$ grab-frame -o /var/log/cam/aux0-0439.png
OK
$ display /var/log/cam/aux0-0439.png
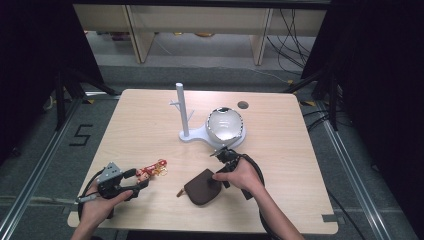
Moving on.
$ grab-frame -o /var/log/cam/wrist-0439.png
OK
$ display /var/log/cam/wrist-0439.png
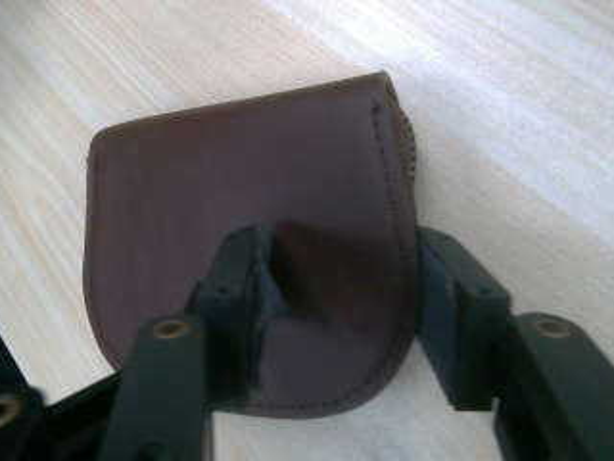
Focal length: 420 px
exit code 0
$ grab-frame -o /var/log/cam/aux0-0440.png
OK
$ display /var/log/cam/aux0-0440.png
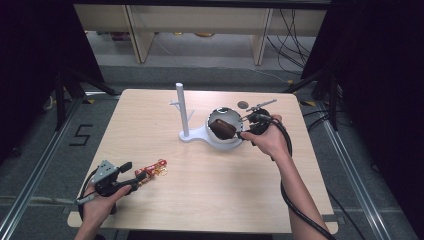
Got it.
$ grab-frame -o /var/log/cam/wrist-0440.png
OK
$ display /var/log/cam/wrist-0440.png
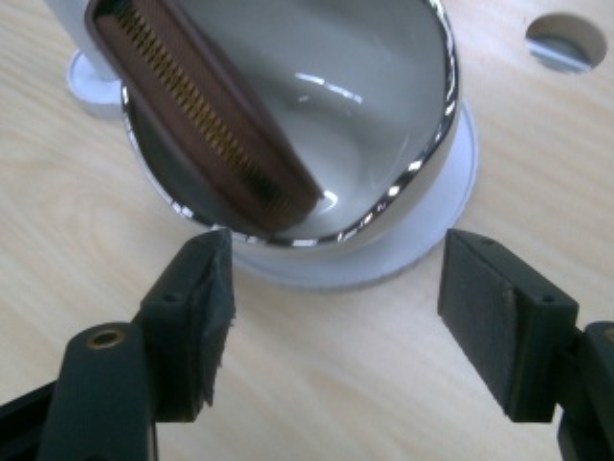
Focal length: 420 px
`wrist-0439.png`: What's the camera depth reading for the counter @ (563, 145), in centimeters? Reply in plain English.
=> Approximately 10.5 centimeters.
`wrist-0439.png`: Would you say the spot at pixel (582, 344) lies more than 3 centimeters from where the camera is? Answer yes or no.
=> yes
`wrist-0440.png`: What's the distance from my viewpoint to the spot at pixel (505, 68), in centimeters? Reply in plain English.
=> Approximately 26.9 centimeters.
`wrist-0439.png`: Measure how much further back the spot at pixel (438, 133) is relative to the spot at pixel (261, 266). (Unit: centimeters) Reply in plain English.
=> Close to 2.9 centimeters.
